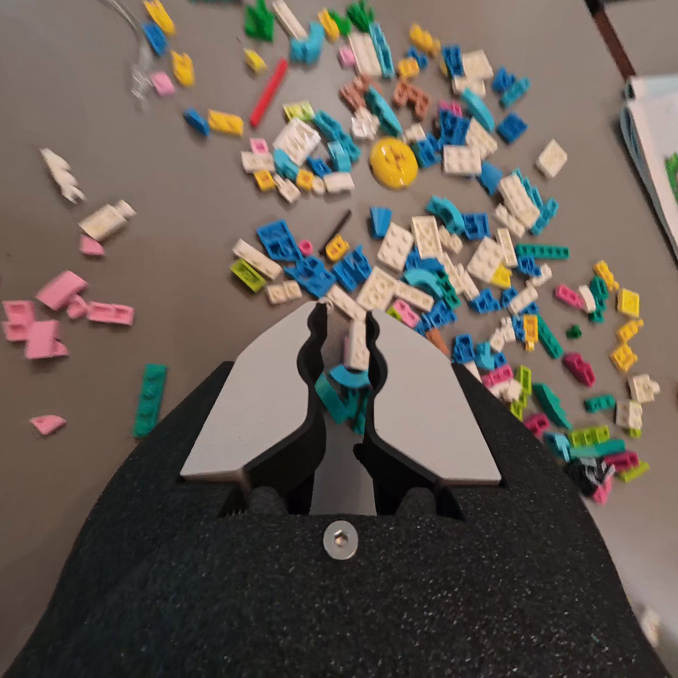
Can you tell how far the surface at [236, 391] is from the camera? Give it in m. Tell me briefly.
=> Estimated at 0.083 meters.
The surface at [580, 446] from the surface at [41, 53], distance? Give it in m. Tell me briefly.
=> approx 0.367 meters
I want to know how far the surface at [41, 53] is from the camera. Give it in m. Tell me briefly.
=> Somewhere near 0.144 meters.
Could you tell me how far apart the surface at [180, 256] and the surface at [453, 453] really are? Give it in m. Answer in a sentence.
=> It's about 0.149 meters.
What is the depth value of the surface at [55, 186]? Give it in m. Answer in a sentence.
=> I'd estimate 0.140 meters.
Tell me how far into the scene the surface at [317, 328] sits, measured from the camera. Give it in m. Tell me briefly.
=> 0.117 meters from the camera.
